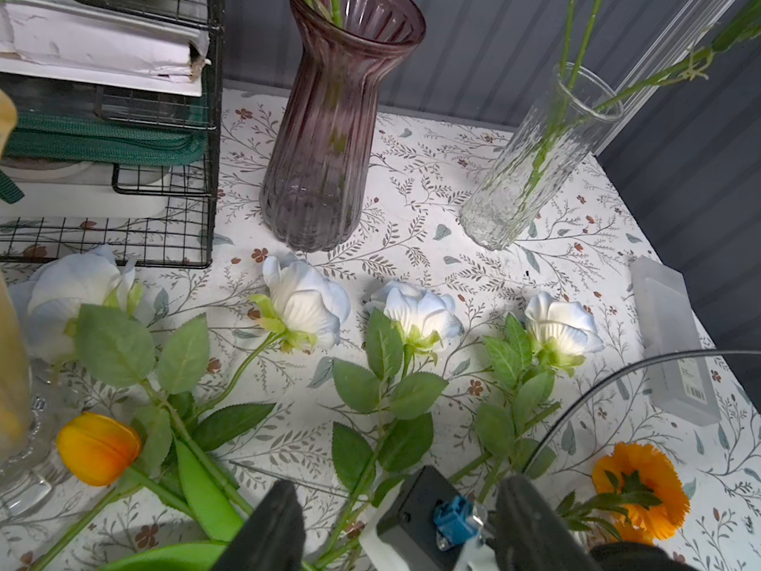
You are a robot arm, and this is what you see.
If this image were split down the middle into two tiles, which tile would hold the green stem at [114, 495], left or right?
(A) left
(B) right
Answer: A
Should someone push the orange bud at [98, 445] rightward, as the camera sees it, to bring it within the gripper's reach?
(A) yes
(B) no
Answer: A
